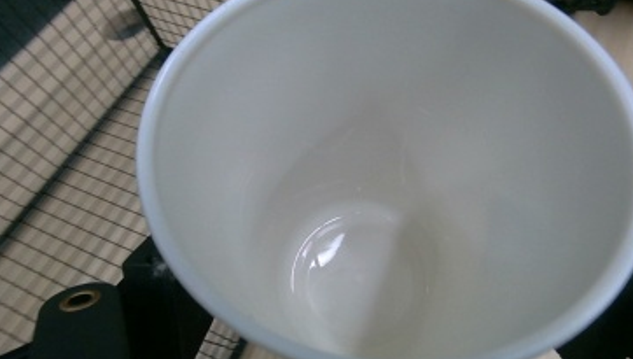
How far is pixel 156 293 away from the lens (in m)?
0.07

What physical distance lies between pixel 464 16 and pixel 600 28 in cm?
38.0

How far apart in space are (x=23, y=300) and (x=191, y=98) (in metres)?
0.30

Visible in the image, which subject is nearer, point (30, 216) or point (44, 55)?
point (30, 216)

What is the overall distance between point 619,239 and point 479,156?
0.04 metres

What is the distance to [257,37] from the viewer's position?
0.06 meters

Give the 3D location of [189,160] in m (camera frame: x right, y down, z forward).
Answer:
(-0.019, -0.003, 0.058)

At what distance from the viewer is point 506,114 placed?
0.07 metres

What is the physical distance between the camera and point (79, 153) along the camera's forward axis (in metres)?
0.32

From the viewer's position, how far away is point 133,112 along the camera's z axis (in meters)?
0.34

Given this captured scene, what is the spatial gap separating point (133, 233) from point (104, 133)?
10.4 cm

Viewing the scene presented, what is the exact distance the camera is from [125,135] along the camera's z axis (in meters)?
0.33

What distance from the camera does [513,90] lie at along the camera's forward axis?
0.06 metres

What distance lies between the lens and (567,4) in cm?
28.4

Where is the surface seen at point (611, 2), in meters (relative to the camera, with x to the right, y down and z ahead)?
(0.221, -0.133, 0.277)

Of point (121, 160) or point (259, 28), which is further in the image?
point (121, 160)

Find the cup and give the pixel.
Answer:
[397,179]

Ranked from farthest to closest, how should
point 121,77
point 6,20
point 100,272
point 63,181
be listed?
point 6,20 → point 121,77 → point 63,181 → point 100,272
